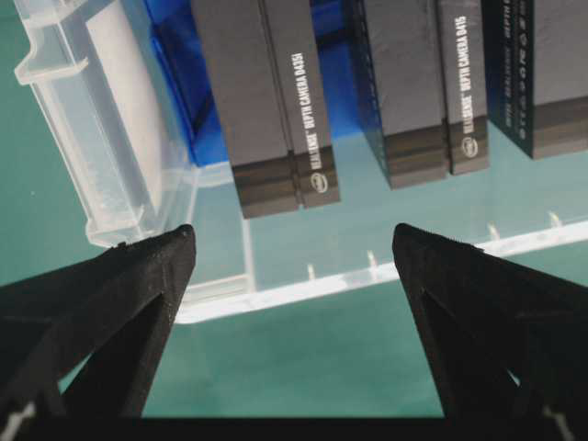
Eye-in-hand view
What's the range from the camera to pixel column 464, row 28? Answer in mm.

approximately 272 millimeters

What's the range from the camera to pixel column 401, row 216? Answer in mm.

approximately 303 millimeters

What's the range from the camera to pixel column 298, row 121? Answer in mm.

approximately 288 millimeters

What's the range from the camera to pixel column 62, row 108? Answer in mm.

approximately 229 millimeters

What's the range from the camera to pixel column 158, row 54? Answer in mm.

approximately 329 millimeters

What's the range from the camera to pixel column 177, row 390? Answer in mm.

approximately 512 millimeters

